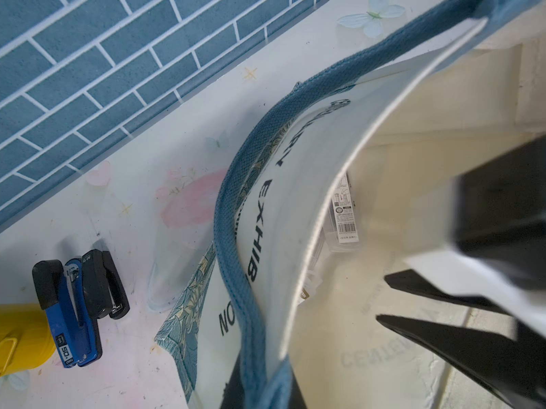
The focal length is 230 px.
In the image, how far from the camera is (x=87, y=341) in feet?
1.02

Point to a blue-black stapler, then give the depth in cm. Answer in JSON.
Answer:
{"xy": [78, 304], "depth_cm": 32.3}

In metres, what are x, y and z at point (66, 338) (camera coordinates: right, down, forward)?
(-0.286, 0.173, 0.291)

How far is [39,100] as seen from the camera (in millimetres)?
342

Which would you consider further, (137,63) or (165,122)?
(165,122)

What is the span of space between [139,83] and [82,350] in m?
0.41

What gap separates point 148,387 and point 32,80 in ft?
1.45

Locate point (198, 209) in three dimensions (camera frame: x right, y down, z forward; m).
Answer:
(-0.125, 0.009, 0.378)

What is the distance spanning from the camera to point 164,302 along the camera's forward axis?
0.33 metres

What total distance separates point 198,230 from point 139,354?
18.8cm

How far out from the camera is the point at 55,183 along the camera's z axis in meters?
0.44

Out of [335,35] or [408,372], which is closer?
[408,372]

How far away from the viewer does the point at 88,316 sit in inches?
12.67

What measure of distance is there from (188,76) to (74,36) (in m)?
0.18

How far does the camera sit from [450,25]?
0.09 m

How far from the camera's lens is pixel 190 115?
0.44 metres

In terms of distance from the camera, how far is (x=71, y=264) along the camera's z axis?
0.36m

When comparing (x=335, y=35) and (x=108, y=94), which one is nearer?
(x=108, y=94)
